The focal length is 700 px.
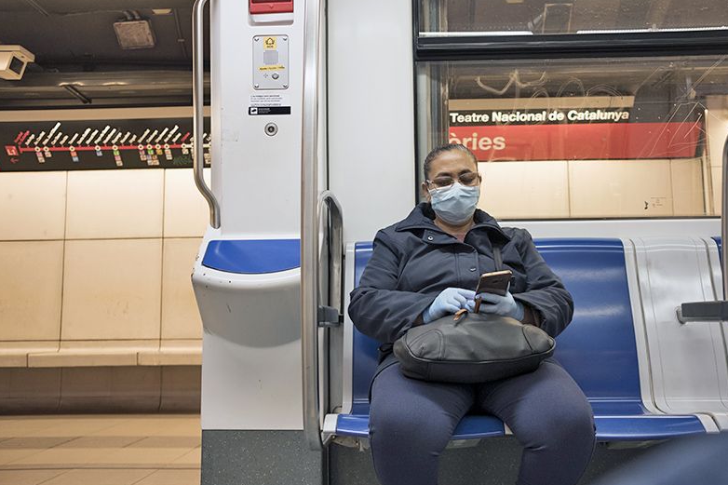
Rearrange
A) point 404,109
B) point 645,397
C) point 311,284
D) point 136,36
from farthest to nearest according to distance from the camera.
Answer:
point 136,36 → point 404,109 → point 645,397 → point 311,284

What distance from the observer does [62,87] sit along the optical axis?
667 centimetres

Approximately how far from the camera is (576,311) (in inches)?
103

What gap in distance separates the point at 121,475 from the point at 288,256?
2.08 meters

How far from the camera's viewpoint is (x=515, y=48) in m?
3.05

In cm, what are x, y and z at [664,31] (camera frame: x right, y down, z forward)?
(131, -92, 305)

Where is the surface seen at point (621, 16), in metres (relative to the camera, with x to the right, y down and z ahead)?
(1.14, -1.00, 3.09)

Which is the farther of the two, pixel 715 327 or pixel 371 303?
pixel 715 327

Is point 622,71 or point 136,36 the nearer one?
point 622,71

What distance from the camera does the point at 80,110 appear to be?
23.9 ft

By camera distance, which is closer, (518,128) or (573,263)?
(573,263)

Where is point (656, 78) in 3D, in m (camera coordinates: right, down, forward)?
(1.31, -0.73, 3.13)

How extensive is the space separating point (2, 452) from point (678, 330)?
4261 mm

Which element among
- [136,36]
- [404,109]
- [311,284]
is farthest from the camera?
[136,36]

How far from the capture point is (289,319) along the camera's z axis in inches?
103

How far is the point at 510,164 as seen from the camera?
126 inches

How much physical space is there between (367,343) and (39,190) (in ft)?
19.0

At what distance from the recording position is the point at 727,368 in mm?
2545

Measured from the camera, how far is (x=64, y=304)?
278 inches

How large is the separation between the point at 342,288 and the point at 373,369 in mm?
366

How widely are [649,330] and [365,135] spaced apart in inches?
54.0

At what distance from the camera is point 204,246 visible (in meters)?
2.73

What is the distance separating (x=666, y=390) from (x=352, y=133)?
1587 millimetres
